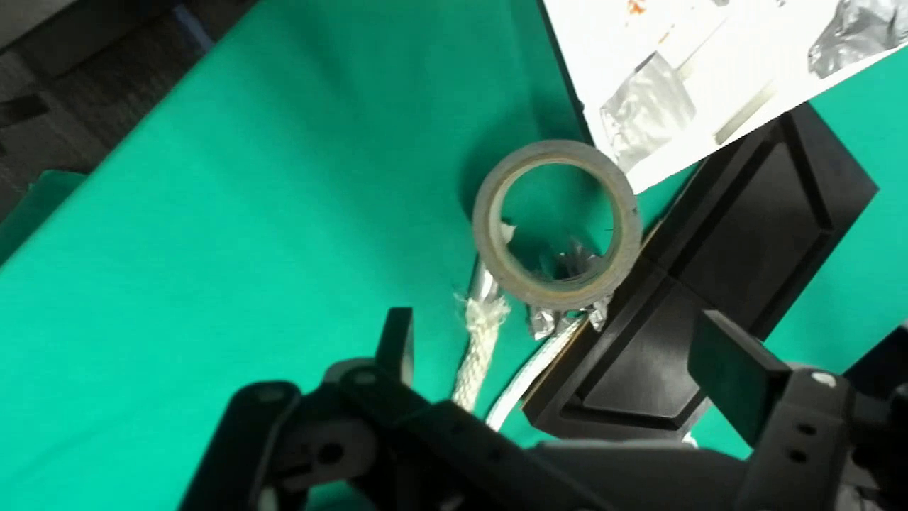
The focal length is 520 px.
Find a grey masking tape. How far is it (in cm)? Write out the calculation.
Location: (562, 295)
Edges: (519, 149), (595, 301)
Size in the image = sqrt((595 - 519)^2 + (301 - 149)^2) = 170 px
Physical size: about 10.4 cm
Distance from the camera = focal length * physical size / size in the image = 520 * 10.4 / 170 = 31.8 cm
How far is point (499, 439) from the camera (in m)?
0.09
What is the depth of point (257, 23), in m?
0.27
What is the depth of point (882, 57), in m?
0.37
